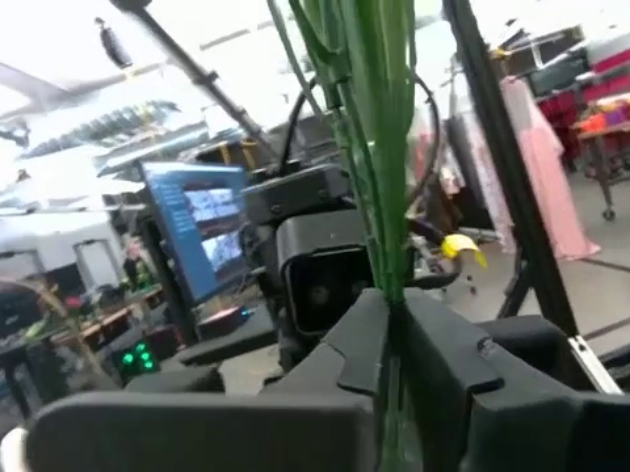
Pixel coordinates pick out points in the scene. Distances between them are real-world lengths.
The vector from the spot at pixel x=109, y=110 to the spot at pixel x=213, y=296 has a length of 3.8 m.
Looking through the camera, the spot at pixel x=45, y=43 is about 3.5 m away.
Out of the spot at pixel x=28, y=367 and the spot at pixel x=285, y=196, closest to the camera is the spot at pixel x=285, y=196.
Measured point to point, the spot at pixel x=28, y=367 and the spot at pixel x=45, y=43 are 2.7 m apart.
